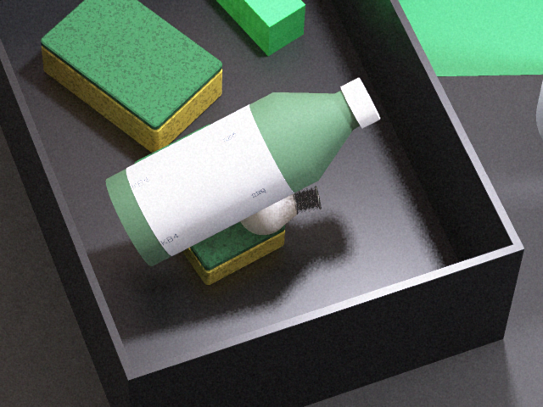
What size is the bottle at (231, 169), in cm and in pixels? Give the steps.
Actual size ≈ 17.6 cm
Edge pixels: (123, 225), (369, 98)
Size in the image = √((369 - 123)² + (225 - 98)²) = 277 px
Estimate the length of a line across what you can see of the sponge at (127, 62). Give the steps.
Actual size ≈ 11.4 cm
Edge pixels: (66, 16), (198, 116)
Size in the image = √((198 - 66)² + (116 - 16)²) = 166 px
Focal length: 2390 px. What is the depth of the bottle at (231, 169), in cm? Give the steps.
Depth = focal length × actual size / size in the image = 2390 × 17.6 / 277 = 151.9 cm
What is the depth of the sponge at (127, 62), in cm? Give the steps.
Depth = focal length × actual size / size in the image = 2390 × 11.4 / 166 = 164.1 cm
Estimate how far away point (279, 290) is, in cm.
159.5
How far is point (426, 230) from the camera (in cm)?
162.2
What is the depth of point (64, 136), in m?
1.65
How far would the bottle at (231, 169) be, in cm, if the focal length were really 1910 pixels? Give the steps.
Depth = focal length × actual size / size in the image = 1910 × 17.6 / 277 = 121.4 cm
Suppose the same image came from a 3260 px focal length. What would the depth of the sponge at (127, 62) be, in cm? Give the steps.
Depth = focal length × actual size / size in the image = 3260 × 11.4 / 166 = 223.9 cm
